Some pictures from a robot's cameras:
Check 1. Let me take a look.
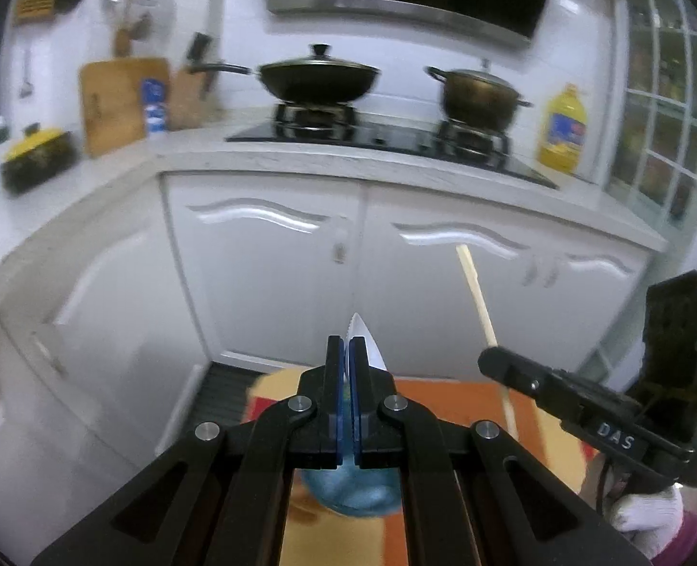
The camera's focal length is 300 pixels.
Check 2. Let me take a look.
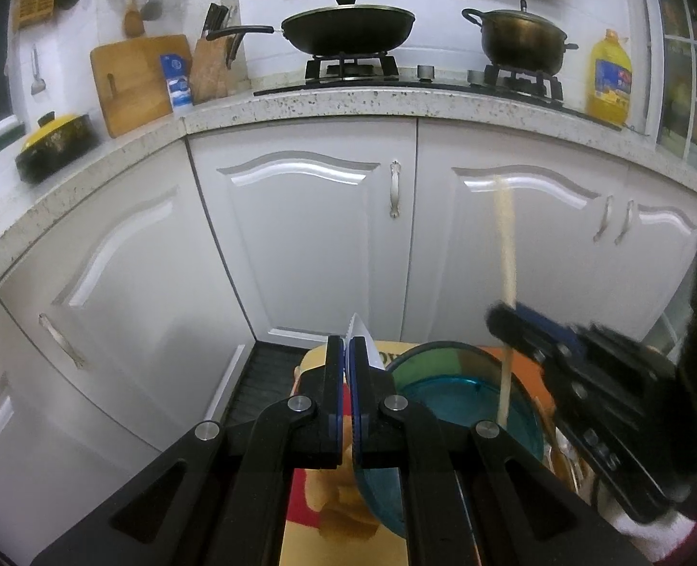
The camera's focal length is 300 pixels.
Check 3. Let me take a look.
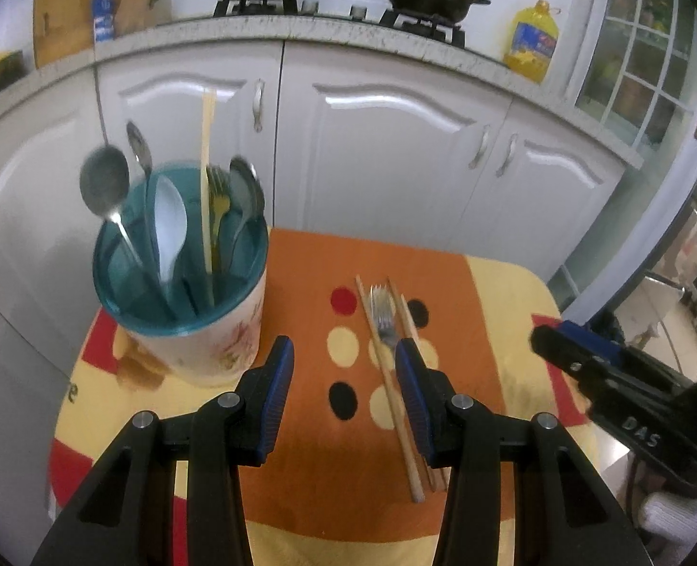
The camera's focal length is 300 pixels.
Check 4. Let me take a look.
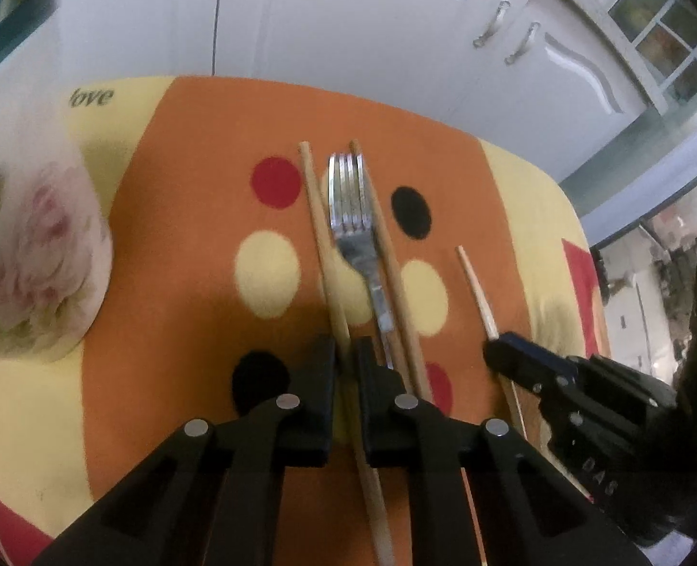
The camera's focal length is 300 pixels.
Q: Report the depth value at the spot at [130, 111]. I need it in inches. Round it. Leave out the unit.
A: 5
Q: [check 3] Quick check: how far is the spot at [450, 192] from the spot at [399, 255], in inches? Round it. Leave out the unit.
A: 14
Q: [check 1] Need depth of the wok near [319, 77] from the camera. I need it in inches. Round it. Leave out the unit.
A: 22
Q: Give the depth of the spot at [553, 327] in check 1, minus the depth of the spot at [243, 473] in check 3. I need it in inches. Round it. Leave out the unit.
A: 21
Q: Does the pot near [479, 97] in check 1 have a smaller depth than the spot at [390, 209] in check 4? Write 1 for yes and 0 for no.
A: 0
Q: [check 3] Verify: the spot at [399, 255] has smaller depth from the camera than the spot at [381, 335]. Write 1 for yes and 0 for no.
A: 0
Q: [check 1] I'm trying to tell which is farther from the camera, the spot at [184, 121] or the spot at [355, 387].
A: spot at [184, 121]
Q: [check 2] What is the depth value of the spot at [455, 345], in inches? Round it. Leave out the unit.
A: 7
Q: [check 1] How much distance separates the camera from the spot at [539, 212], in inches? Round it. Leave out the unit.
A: 20
